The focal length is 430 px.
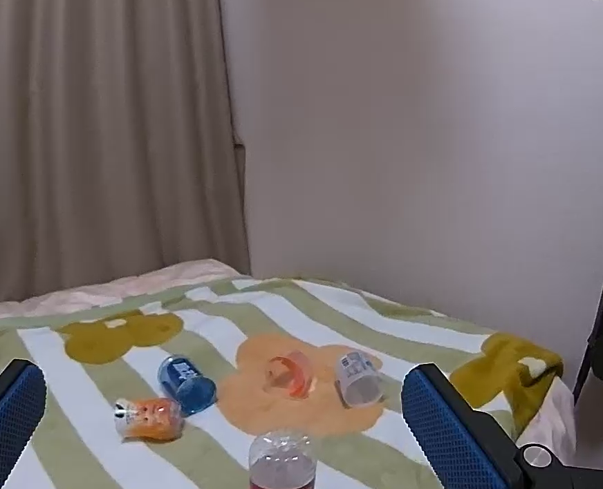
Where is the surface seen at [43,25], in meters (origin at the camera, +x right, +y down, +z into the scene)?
(-0.705, -0.640, 0.938)

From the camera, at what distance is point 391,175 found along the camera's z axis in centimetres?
106.2

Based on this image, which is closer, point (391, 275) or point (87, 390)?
point (87, 390)

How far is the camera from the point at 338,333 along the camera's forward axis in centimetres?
81.3

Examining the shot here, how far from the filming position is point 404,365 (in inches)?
27.77

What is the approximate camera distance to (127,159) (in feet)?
3.978

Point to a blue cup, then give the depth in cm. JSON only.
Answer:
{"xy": [187, 383], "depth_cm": 59.4}

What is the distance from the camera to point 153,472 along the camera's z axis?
1.528 ft

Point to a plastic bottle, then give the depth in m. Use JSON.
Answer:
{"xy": [283, 488], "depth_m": 0.345}

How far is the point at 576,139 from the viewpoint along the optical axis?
73.5 centimetres

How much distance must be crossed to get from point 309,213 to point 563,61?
0.832 m

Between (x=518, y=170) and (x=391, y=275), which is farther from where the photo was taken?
(x=391, y=275)

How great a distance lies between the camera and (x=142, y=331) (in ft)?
2.613

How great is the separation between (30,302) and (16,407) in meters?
1.194

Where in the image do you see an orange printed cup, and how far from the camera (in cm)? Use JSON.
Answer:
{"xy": [149, 419], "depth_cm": 52.3}

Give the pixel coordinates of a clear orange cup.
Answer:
(290, 374)

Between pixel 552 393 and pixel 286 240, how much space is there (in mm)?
942

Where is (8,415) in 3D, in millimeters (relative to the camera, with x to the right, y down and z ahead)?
(-66, 41, 76)

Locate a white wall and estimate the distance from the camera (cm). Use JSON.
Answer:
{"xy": [400, 97], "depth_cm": 99.0}

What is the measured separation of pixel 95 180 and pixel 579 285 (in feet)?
4.294

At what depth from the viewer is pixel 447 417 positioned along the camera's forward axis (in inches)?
3.61

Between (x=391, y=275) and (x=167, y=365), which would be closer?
(x=167, y=365)

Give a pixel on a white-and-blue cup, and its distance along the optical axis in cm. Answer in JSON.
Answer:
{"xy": [357, 378], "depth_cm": 59.4}
